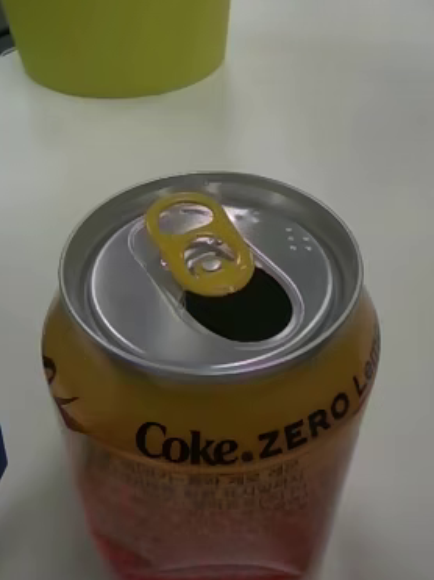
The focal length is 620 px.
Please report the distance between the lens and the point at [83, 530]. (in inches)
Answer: About 8.0 inches
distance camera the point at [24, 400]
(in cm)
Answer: About 24.0 centimeters
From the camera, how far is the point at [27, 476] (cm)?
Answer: About 21.7 centimeters
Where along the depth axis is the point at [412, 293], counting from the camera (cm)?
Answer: About 28.3 centimeters
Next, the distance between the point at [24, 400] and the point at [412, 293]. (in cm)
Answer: About 17.5 centimeters
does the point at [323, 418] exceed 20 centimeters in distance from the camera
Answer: No
